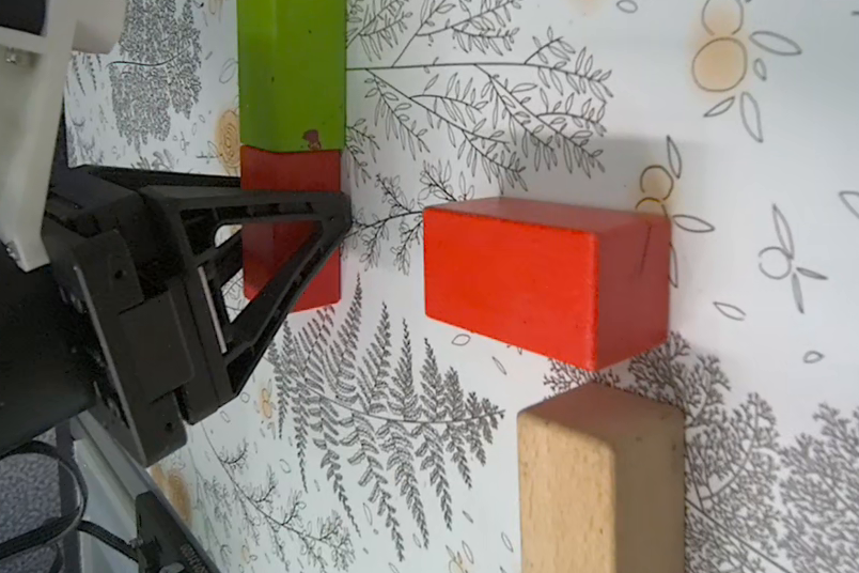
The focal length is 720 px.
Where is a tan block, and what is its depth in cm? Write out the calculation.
Pixel: (598, 439)
Edge pixels: (521, 545), (684, 545)
Span in the image = 684 − 521 = 163 px
Actual span ≈ 3.9 cm
Distance = focal length × actual span ÷ span in the image = 720 × 3.9 ÷ 163 = 17.2 cm
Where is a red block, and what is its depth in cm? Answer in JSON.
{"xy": [548, 275], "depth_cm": 16.3}
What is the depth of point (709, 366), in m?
0.17
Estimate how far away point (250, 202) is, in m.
0.23
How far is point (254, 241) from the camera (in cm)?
26.8
